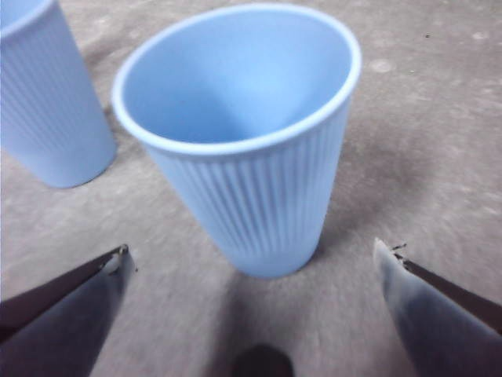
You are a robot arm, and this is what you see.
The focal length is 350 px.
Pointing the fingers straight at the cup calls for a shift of 4 millimeters left and 47 millimeters up.
